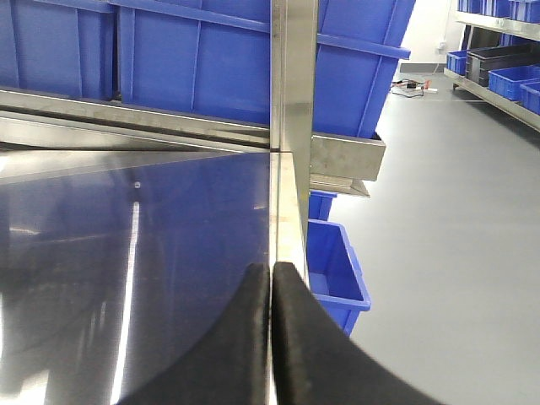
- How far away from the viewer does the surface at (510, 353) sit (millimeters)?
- around 1245 mm
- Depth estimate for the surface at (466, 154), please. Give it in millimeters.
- around 2659 mm
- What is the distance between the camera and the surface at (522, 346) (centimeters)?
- around 127.2 cm
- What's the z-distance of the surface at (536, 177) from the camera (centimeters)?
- around 236.2 cm
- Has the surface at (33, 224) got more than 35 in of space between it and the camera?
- no
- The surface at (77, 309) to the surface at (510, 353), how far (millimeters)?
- around 1325 mm
